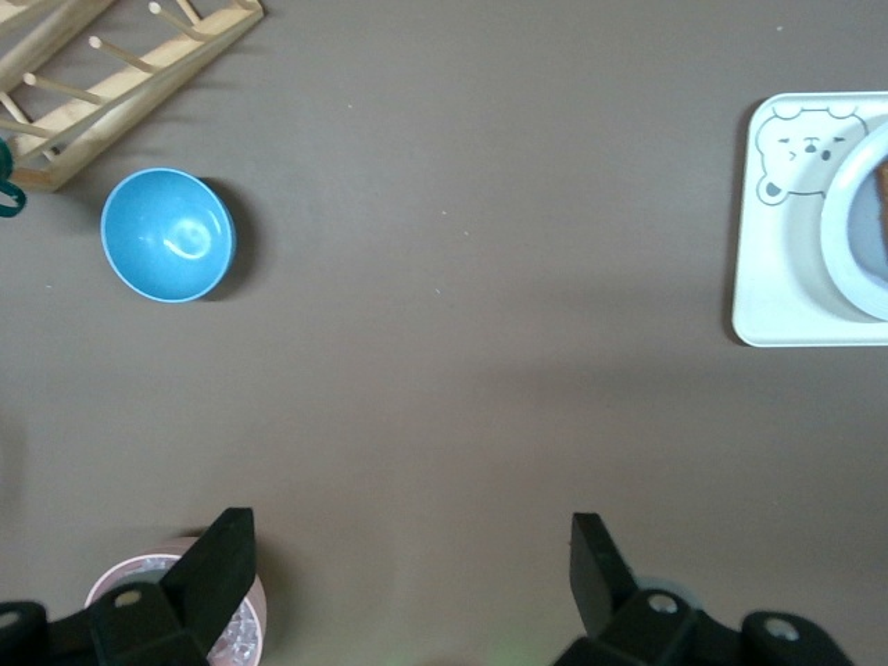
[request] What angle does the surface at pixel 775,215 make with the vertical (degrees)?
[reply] 90
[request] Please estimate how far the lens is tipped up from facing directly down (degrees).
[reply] 10
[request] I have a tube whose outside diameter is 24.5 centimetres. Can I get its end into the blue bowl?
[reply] No.
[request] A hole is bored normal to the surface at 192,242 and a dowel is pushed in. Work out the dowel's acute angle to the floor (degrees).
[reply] 89
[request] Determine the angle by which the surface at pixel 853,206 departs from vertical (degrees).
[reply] 88
